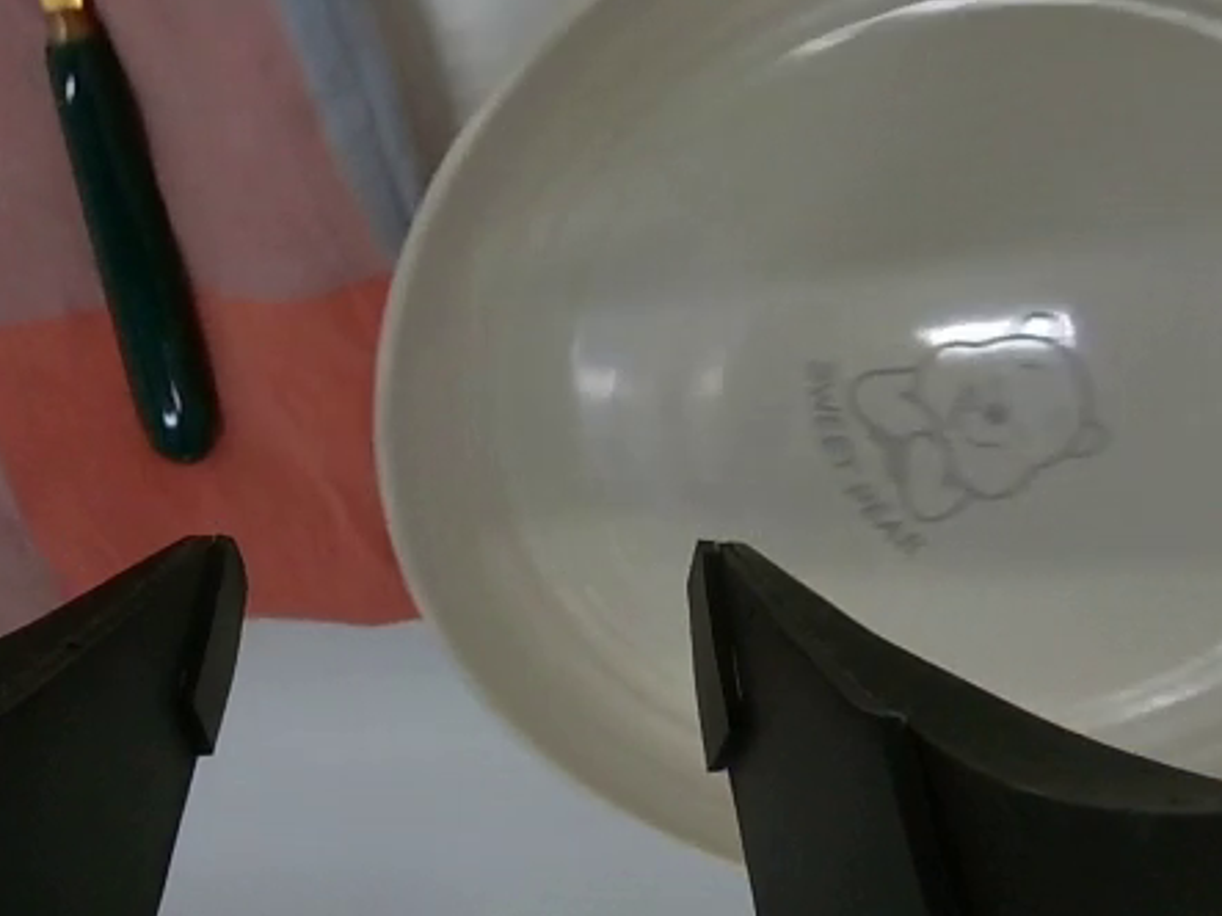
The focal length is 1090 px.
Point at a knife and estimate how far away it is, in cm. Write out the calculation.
Pixel: (108, 246)
Edges: (60, 120), (133, 96)
Apparent size = √((133 − 60)² + (120 − 96)²) = 77 px
Real size ≈ 1.3 cm
Distance from the camera = focal length × real size / apparent size = 1090 × 1.3 / 77 = 18.4 cm
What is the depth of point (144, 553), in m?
0.231
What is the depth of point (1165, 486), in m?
0.191
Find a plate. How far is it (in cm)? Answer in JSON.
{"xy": [925, 324], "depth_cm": 18.4}
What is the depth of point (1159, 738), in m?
0.217
